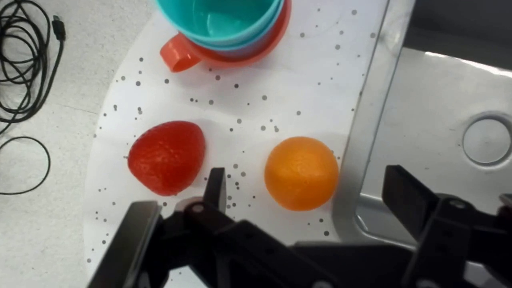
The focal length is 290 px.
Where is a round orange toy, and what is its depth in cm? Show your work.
Pixel: (301, 167)
Edge pixels: (264, 174), (338, 174)
Apparent size = 338 − 264 = 74 px
True size ≈ 4.0 cm
Distance from the camera = focal length × true size / apparent size = 290 × 4.0 / 74 = 15.7 cm
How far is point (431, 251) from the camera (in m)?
0.08
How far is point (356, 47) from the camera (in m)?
0.18
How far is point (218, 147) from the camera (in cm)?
19.4
